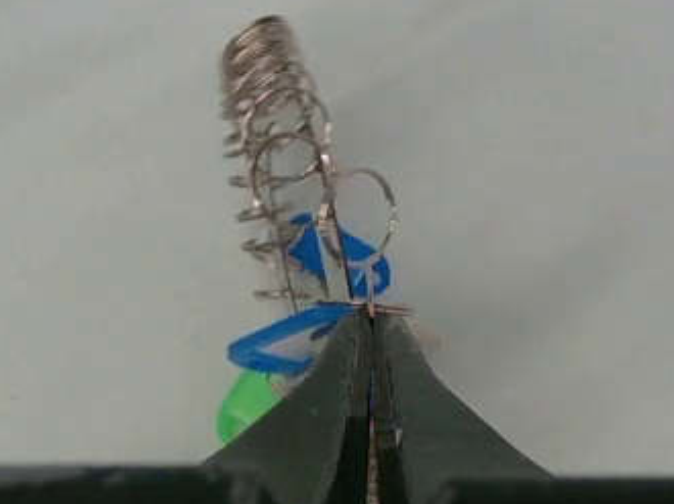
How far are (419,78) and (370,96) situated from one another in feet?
0.085

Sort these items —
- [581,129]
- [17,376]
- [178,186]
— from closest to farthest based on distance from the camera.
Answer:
[17,376] → [178,186] → [581,129]

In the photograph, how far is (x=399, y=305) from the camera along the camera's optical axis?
1.113ft

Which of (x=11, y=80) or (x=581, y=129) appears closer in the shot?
(x=11, y=80)

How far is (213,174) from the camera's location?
34.8cm

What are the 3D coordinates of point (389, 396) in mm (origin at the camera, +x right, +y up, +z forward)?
(7, -18, 102)

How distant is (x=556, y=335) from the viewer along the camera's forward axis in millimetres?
346

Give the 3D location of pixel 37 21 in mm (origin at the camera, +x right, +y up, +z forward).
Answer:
(-132, 102, 358)

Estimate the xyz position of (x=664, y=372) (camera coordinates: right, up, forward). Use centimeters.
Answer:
(14.5, -5.3, 34.6)

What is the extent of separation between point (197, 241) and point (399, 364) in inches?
9.27

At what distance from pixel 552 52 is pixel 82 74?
0.219 metres

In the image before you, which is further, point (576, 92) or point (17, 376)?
point (576, 92)

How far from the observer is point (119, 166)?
1.129 ft

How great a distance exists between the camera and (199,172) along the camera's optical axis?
0.347 m

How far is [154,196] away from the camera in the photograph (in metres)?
0.342

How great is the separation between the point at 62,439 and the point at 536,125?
24.7cm

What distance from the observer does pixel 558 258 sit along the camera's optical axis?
355 mm

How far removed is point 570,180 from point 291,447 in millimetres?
308

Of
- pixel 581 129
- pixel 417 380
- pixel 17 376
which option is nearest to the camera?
pixel 417 380

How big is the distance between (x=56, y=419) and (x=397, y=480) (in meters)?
0.265

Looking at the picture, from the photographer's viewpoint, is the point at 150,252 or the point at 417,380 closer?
the point at 417,380

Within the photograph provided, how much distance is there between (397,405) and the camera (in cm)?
9.9

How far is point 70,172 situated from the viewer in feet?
1.118
